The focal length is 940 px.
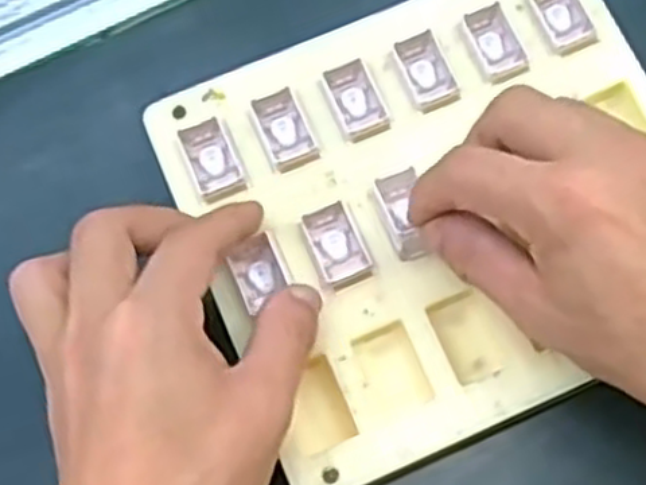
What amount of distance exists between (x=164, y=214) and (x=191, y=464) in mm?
101

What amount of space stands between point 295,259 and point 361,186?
1.58 inches

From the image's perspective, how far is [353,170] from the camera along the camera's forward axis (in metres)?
0.383

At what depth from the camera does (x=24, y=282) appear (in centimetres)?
33.8

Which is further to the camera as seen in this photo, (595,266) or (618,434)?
(618,434)

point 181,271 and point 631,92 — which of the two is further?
point 631,92

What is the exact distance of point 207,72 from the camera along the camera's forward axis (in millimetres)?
436

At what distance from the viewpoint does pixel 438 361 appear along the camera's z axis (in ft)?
1.163

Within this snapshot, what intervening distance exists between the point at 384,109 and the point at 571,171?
0.116 metres

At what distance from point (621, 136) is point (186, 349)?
15.7 centimetres

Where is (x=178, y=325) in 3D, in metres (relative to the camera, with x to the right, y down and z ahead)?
(-0.045, 0.027, 0.305)

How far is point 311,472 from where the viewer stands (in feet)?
1.140

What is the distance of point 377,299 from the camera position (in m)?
0.366

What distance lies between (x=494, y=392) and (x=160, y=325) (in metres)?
0.128

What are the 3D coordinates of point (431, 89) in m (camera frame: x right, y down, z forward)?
(0.047, -0.065, 0.397)

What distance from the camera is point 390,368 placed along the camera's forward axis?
0.358 metres

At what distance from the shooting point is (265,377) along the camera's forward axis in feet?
1.031

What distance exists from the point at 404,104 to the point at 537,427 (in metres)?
0.143

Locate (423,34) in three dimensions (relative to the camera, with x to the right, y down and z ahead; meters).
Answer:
(0.043, -0.087, 0.396)

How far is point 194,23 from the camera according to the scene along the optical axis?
44.2 cm
